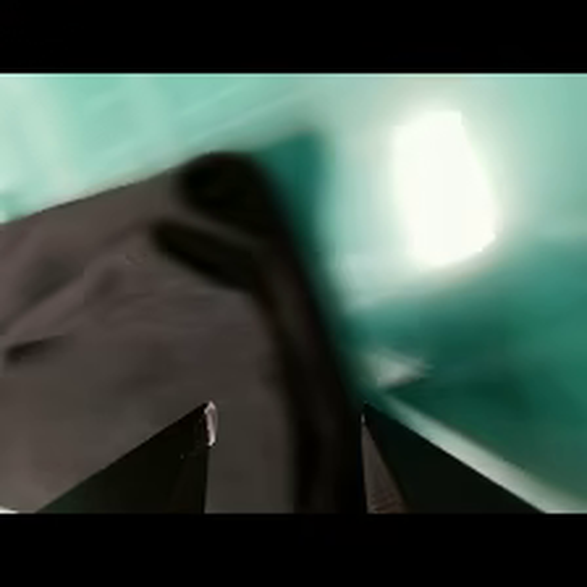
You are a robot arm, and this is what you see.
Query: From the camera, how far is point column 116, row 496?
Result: 10.9 centimetres.
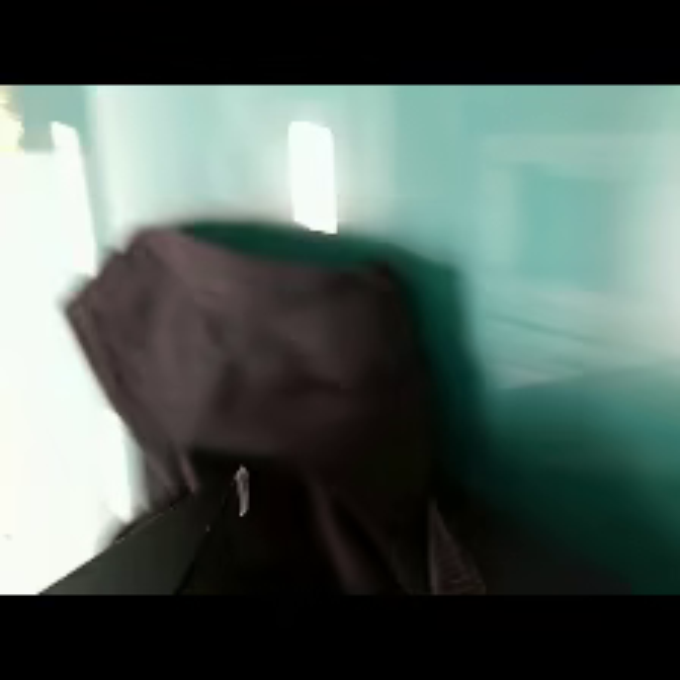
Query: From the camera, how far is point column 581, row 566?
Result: 11.2 centimetres.
